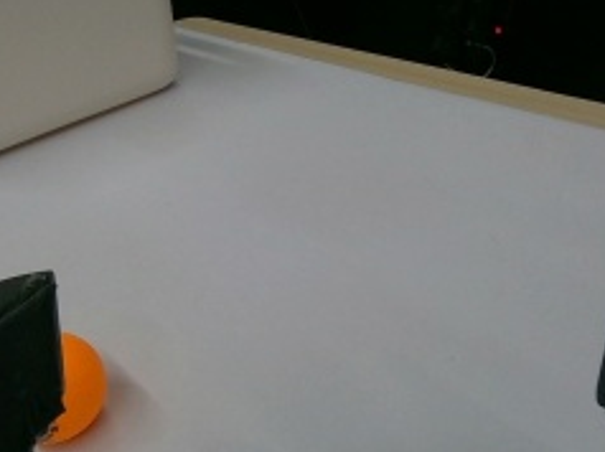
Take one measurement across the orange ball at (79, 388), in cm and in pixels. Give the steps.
Actual size: about 3.2 cm
Opposite edges: (71, 437), (87, 344)
Size in pixels = sqrt((87 - 71)^2 + (437 - 344)^2) = 94 px
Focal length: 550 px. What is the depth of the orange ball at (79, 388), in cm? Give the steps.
Distance = focal length * actual size / size in pixels = 550 * 3.2 / 94 = 18.7 cm
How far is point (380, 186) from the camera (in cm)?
32.5
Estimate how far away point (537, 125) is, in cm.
36.8
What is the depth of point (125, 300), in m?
0.26
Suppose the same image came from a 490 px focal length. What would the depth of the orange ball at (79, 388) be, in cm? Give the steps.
Distance = focal length * actual size / size in pixels = 490 * 3.2 / 94 = 16.7 cm
